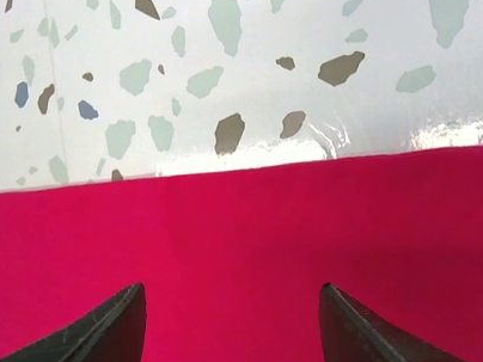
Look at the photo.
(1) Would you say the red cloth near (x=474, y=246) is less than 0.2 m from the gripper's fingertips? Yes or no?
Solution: Yes
